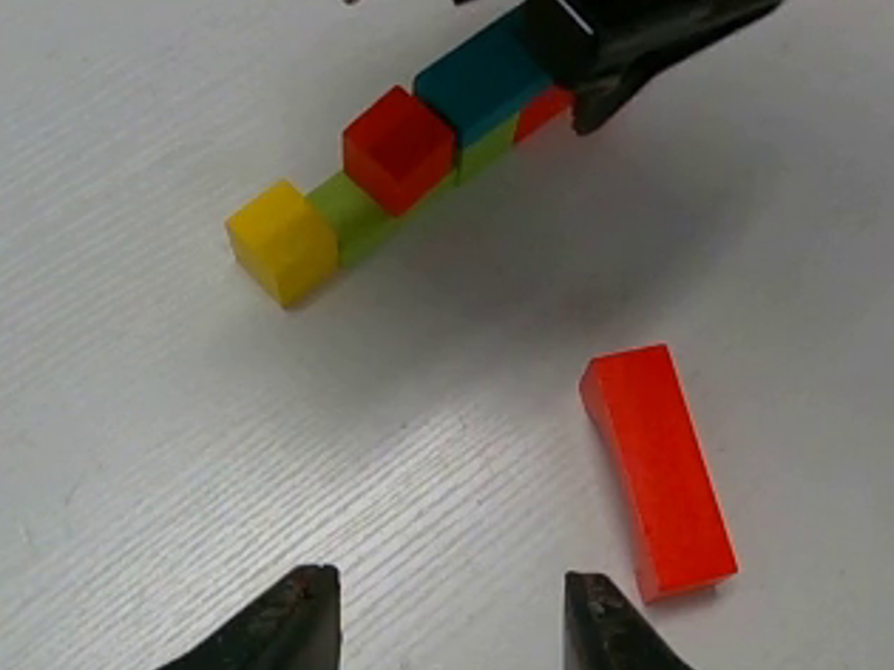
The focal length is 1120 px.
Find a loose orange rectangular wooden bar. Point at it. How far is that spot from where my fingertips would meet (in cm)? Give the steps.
Where the fingertips would meet: at (446, 596), depth ~ 14.9 cm
Loose orange rectangular wooden bar: at (657, 467), depth ~ 33.8 cm
Forward = object depth - fingertip depth = 33.8 - 14.9 = 18.9 cm
Right of the fingertips ~ 5.7 cm
Down from the fingertips ~ -1.8 cm
Straight-line distance = sqrt(forward**2 + right**2 + down**2) = sqrt(18.9**2 + 5.7**2 + (-1.8)**2) = 19.8 cm
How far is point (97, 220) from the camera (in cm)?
36.8
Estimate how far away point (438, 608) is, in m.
0.344
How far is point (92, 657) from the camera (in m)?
0.331
